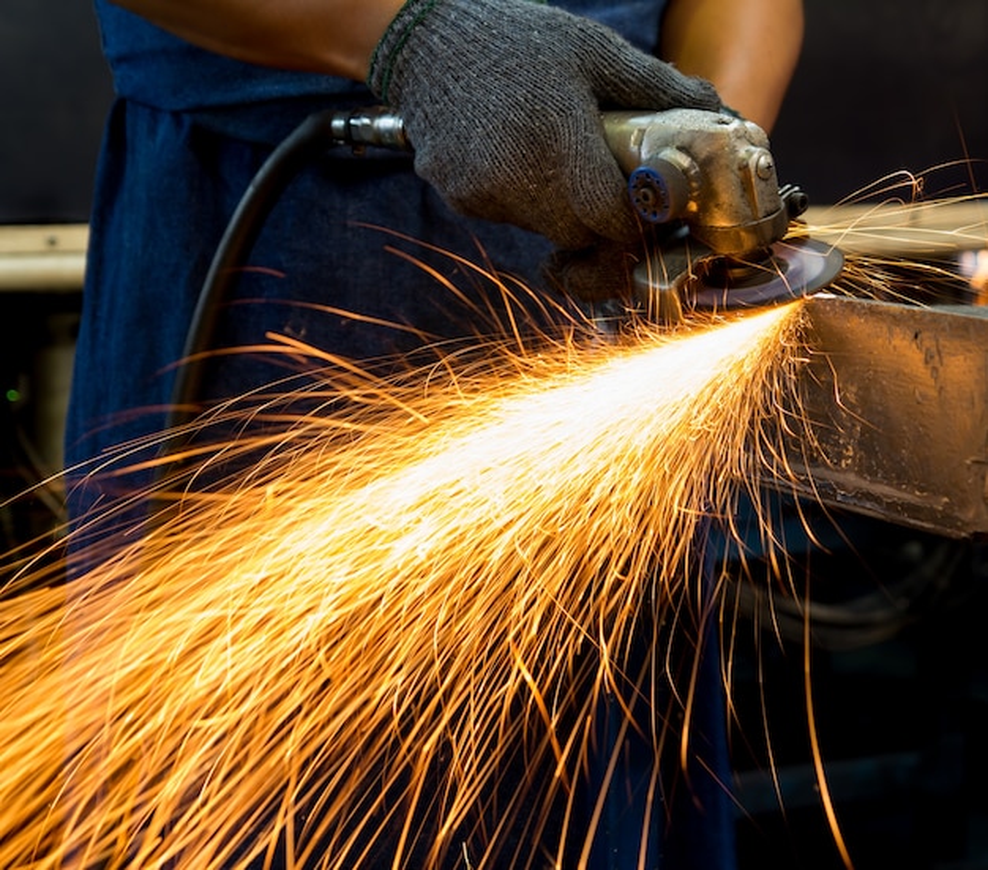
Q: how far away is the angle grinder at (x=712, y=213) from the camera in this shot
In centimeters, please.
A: 81.6
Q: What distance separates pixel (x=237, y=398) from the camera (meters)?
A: 1.046
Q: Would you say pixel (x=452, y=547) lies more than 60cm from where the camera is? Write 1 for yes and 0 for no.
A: 1
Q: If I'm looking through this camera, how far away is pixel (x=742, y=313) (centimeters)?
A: 82.9
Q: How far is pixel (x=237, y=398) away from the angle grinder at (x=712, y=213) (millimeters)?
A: 362
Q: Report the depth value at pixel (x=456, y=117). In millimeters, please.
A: 878
